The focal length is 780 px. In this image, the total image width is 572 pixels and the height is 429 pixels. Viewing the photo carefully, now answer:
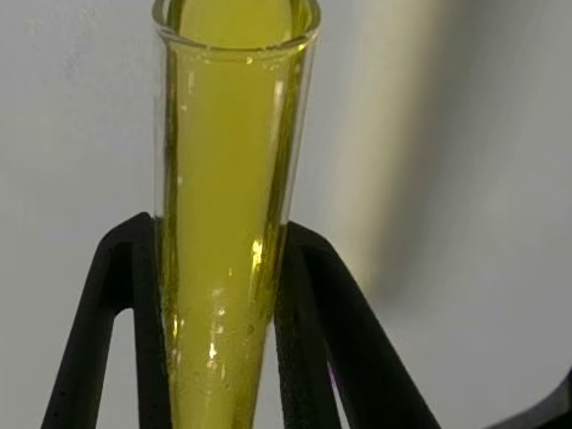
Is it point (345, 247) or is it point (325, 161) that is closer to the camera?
point (325, 161)

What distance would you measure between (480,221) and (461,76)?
1.90 inches

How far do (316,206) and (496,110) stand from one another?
0.054 meters

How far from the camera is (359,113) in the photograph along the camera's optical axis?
0.204 metres

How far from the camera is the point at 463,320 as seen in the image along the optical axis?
0.256 meters

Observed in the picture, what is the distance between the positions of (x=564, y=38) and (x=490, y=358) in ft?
0.390

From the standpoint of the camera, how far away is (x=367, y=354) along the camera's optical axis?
0.341 ft

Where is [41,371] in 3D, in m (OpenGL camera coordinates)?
(-0.101, -0.065, -0.309)

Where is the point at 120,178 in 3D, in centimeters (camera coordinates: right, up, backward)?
(-4.9, 1.1, -22.8)

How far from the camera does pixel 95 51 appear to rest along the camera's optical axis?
19.6 cm

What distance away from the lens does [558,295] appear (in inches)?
9.58

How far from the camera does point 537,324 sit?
25.3 centimetres

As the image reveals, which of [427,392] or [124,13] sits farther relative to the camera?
[427,392]

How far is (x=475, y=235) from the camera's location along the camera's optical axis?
230mm

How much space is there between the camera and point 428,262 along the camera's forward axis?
23.9 cm

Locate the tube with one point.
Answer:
(227,240)

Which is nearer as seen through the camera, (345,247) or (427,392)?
(345,247)
